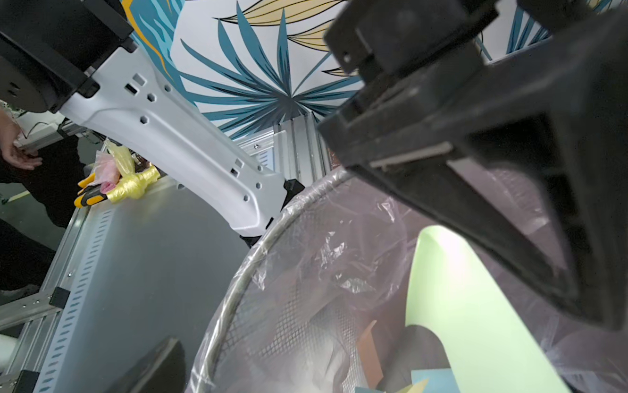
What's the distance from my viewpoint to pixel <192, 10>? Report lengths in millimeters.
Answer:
Looking through the camera, pixel <192, 10> is about 502 mm away.
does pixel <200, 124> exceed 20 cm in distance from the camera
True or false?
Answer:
True
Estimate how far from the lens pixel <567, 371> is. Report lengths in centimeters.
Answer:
In this image, the depth of pixel <567, 371> is roughly 21.0 cm.
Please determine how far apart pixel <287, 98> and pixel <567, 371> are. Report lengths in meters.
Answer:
Pixel <287, 98> and pixel <567, 371> sit about 0.570 m from each other.
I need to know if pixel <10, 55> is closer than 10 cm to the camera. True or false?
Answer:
False
